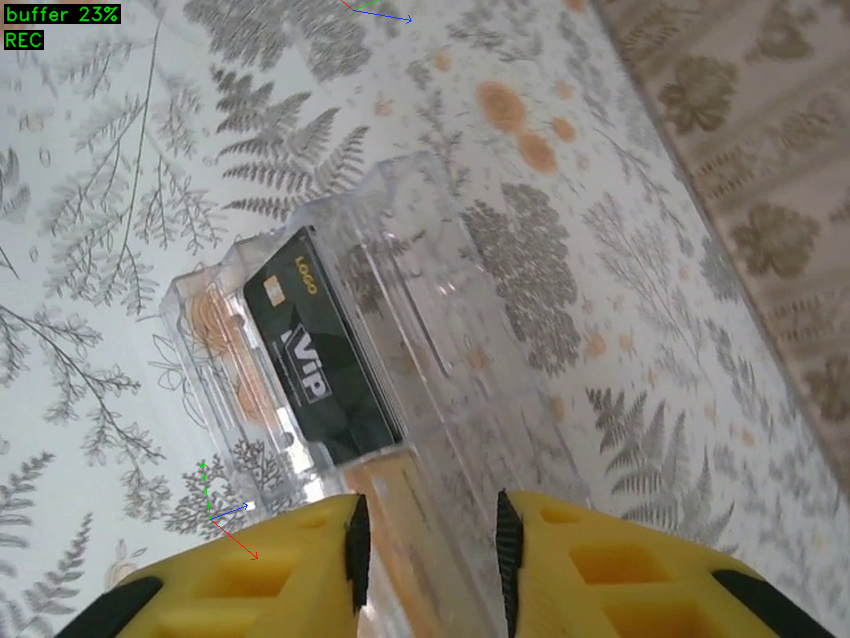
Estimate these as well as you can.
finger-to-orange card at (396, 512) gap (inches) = 5
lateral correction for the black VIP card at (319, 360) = left
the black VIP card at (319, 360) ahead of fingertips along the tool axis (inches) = 4
